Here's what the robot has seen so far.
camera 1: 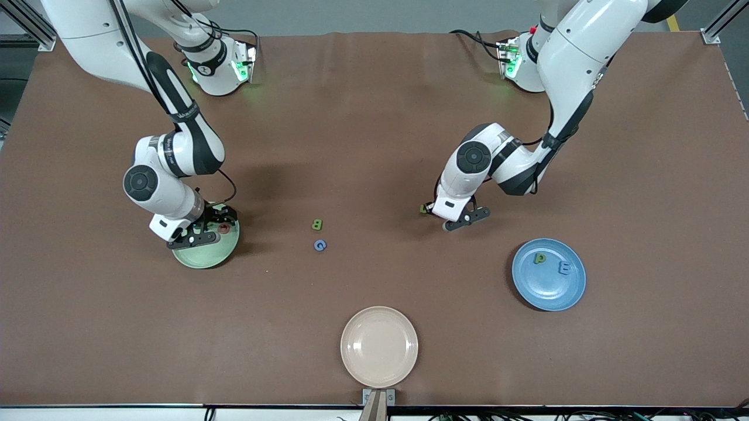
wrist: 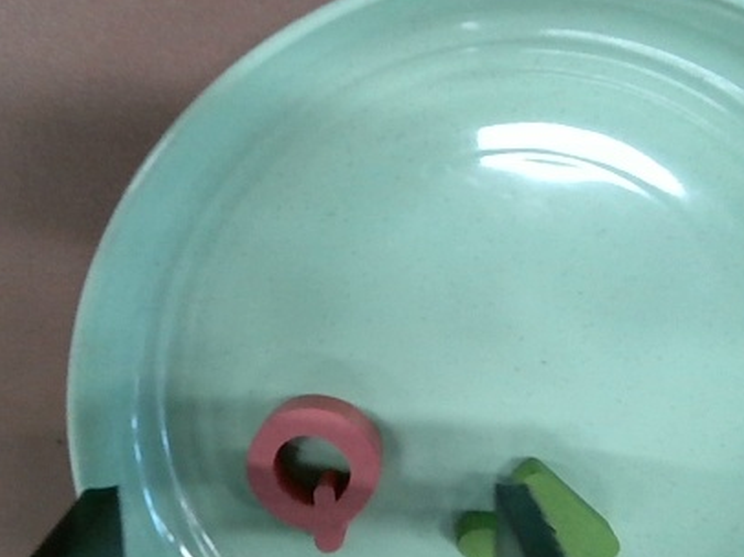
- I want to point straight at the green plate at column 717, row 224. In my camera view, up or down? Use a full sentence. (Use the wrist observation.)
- To point right at the green plate at column 717, row 224, the image-frame shift for the gripper is up.
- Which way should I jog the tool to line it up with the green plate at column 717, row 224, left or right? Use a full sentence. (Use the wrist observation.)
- To center on the green plate at column 717, row 224, the arm must translate right.
